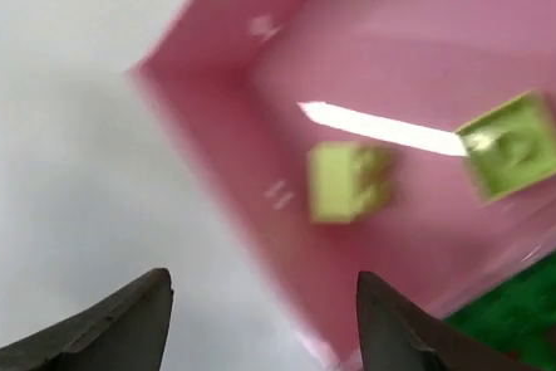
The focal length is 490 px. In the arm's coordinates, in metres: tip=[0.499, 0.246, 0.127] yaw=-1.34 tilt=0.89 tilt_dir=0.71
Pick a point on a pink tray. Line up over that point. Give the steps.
Pink tray: at (550, 6)
Where the gripper would land: (374, 238)
Offset right in the picture ≈ 0.070 m
Offset up in the picture ≈ 0.096 m
Picture right, in the arm's axes = (cos(yaw), sin(yaw)) = (cos(-1.34), sin(-1.34)) = (0.229, -0.973)
Picture up, in the arm's axes = (-sin(yaw), cos(yaw)) = (0.973, 0.229)
Move = offset right × picture right + offset up × picture up = 0.070 × (0.229, -0.973) + 0.096 × (0.973, 0.229) = (0.109, -0.046) m
Target = tip + move = (0.499, 0.246) + (0.109, -0.046) = (0.608, 0.200) m
Length of the move = √(0.109² + (-0.046)²) = 0.118 m
Lined up to begin with (within 0.02 m)? 0.118 ≥ 0.02, so no
